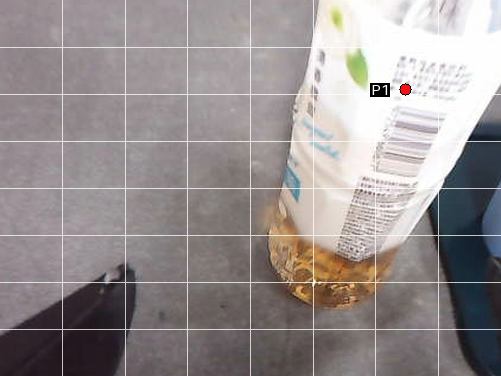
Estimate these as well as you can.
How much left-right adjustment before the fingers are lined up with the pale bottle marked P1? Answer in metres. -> 0.025 meters right
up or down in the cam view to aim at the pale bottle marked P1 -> up
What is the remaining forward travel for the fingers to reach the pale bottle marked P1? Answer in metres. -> approx. 0.043 meters
